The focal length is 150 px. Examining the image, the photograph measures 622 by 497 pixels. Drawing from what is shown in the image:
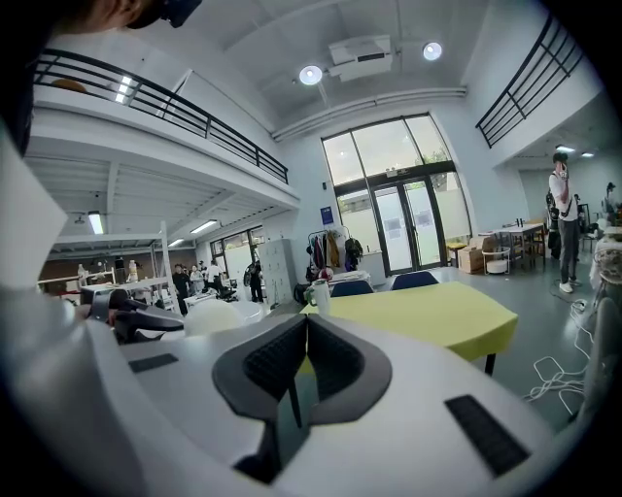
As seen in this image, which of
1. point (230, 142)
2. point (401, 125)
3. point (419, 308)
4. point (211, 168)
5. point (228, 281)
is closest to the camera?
point (419, 308)

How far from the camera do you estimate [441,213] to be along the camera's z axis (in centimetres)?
294.4

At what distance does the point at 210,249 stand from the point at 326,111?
20.254 feet

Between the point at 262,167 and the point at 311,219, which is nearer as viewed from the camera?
the point at 262,167

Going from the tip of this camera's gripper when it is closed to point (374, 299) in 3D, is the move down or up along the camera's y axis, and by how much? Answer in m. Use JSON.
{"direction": "down", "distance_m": 0.327}

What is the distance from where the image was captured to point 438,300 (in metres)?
0.666

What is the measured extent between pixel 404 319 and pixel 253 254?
5006 millimetres

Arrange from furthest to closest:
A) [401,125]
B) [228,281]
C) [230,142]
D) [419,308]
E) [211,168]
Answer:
[228,281] > [401,125] > [230,142] > [211,168] > [419,308]

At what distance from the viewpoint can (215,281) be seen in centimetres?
434.1

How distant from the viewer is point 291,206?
3.713 meters

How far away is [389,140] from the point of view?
3.290 metres

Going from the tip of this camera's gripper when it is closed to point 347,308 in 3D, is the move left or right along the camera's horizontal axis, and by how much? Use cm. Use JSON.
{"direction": "right", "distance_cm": 25.4}

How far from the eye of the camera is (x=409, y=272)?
331.6 cm

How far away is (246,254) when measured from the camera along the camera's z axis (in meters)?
5.034

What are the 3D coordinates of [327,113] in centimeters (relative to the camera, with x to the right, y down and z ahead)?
(45.0, -356.8, 314.8)

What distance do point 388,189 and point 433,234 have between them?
1650 millimetres

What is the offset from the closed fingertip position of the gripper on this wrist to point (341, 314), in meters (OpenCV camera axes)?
(0.200, 0.377, 0.738)

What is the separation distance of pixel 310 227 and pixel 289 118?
352.6 cm

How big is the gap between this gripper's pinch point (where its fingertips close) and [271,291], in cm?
421.3

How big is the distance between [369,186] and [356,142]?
1.453 m

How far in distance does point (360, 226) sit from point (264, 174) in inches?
102.38

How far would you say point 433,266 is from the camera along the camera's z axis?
10.088 ft

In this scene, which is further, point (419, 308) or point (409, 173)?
point (409, 173)

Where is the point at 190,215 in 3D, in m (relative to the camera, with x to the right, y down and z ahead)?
(-2.926, -0.722, 2.990)

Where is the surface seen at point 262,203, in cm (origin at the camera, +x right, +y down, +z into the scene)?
(-130.3, -115.7, 385.1)

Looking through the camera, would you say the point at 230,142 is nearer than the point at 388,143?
Yes

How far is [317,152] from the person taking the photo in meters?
3.833
